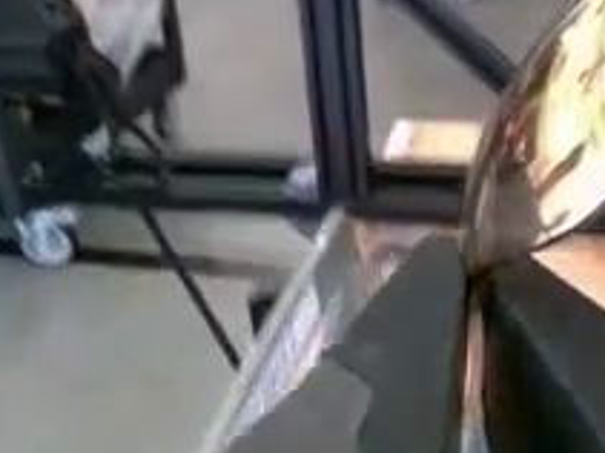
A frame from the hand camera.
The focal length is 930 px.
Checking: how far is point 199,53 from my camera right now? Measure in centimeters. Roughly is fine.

Roughly 310cm

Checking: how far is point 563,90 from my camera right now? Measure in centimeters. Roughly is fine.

Roughly 9cm

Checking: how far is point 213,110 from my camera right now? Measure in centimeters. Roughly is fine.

Roughly 268cm

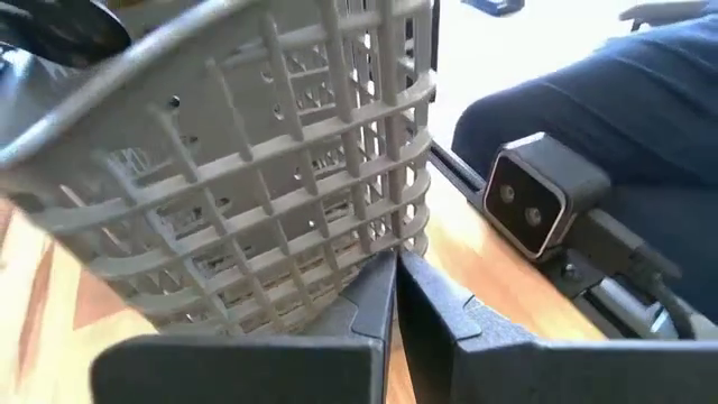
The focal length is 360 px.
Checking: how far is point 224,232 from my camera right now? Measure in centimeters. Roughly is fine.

Roughly 9cm

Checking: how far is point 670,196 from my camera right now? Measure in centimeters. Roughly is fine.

Roughly 48cm

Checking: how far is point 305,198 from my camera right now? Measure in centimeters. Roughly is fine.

Roughly 9cm

